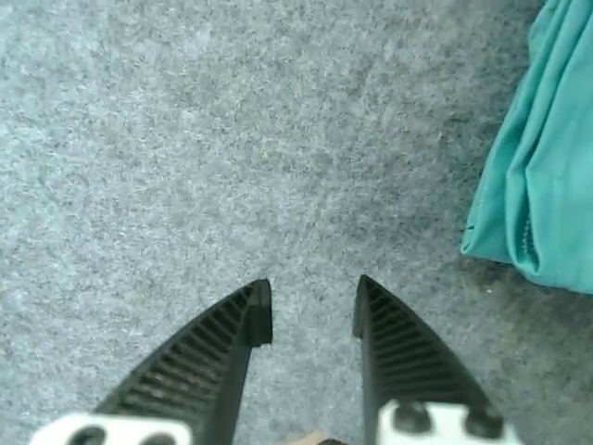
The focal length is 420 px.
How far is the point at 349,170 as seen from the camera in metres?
0.18

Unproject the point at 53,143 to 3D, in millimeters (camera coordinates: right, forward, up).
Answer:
(-103, 178, 34)

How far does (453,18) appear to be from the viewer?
6.42 inches

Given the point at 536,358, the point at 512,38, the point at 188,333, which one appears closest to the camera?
the point at 188,333

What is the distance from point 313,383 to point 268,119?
0.12 m

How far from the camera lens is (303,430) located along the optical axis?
19.5cm

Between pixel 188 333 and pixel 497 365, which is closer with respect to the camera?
pixel 188 333

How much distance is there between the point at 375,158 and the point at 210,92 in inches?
2.89

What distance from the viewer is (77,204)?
7.20 inches

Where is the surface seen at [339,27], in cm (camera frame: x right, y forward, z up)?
(1.7, 16.6, 7.7)

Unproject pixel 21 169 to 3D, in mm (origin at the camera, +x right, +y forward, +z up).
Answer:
(-118, 181, 24)

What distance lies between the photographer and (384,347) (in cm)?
10.1

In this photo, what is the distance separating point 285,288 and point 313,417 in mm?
62

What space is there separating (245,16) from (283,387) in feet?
0.53

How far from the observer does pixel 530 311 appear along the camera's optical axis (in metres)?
0.18

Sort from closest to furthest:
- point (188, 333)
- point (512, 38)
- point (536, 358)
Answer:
point (188, 333) → point (512, 38) → point (536, 358)

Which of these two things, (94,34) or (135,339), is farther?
(135,339)

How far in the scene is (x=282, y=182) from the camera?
0.18m

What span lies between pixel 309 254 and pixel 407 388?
0.328ft

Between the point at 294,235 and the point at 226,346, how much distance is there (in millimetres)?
86

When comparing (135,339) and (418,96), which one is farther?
(135,339)

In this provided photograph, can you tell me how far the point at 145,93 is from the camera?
173 millimetres

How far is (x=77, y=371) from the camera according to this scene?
19.7cm
